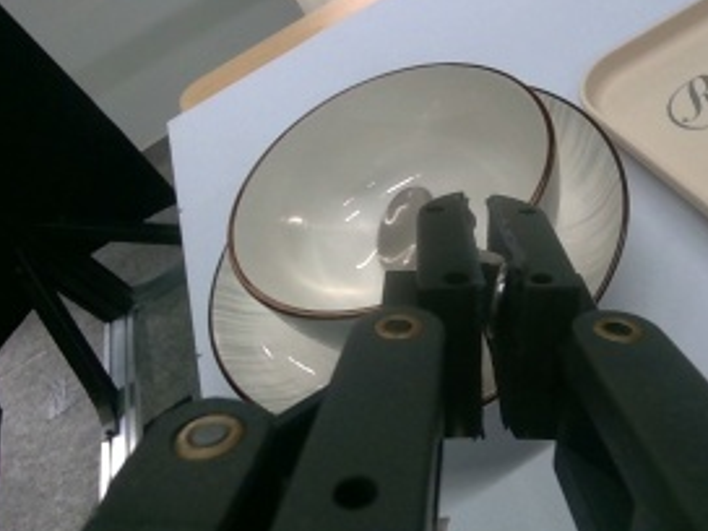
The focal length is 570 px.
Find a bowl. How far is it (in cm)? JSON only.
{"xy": [438, 128], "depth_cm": 22.4}
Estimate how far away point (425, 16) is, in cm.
40.5
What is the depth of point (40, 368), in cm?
141.1
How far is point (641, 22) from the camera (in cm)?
31.5
